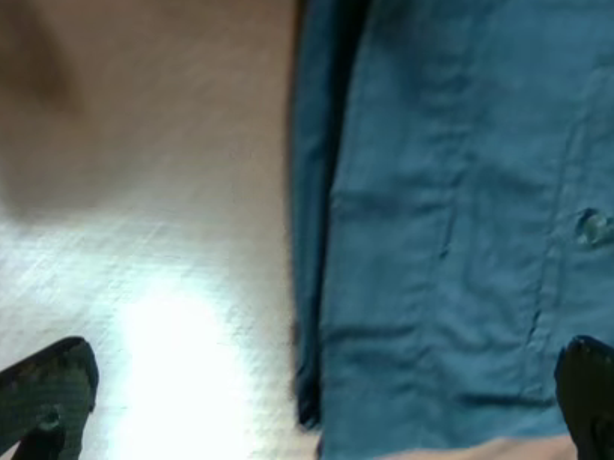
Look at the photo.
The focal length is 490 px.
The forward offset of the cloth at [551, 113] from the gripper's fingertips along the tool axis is 0.120 meters.
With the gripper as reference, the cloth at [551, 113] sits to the right.
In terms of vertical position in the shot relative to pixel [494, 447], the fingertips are further up.
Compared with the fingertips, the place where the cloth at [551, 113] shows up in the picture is higher.
